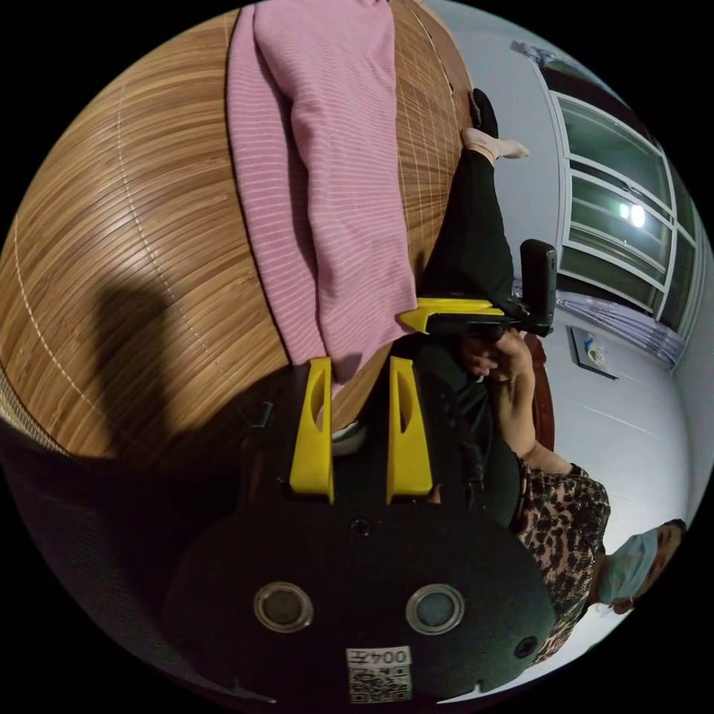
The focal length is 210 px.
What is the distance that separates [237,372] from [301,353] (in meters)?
0.067

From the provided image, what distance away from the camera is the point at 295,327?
192mm

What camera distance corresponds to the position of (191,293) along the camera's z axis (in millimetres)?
111

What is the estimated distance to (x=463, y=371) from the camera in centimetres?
36.5

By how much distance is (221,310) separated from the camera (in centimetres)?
13.4

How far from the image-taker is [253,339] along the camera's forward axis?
166 millimetres

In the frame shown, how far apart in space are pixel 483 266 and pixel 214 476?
58.7 centimetres

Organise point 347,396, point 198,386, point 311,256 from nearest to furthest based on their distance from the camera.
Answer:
point 198,386, point 311,256, point 347,396

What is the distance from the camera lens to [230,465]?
0.173 m

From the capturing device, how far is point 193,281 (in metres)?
0.109

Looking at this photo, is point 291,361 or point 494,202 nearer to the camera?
point 291,361

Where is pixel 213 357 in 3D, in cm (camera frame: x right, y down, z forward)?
(-11.2, -0.5, 13.8)

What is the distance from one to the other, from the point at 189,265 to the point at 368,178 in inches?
8.37

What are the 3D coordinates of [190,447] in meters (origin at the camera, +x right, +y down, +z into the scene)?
(-0.142, 0.070, 0.134)

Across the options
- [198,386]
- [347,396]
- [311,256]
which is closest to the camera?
[198,386]

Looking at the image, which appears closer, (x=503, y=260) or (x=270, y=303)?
(x=270, y=303)

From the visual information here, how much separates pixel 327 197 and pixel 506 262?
49.8 centimetres

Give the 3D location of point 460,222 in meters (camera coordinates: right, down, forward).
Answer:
(0.253, -0.354, 0.420)

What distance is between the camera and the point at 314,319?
211mm

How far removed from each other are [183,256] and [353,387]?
0.979 ft

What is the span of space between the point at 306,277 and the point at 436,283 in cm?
32.4

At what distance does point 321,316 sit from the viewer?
0.694 feet
